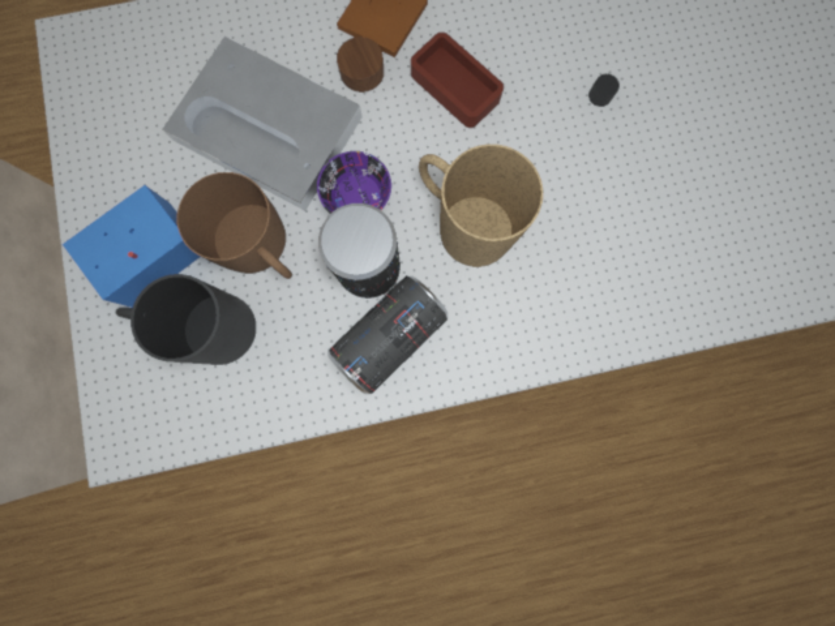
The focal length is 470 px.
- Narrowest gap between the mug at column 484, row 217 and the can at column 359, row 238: 5 cm
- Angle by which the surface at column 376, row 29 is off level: 0°
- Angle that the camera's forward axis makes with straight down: 8°
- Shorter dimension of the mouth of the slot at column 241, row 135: 5 cm
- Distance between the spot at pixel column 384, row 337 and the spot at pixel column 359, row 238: 10 cm
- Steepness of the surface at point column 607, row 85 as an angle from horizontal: 0°
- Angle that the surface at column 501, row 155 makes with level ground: 89°
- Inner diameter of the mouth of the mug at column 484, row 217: 9 cm
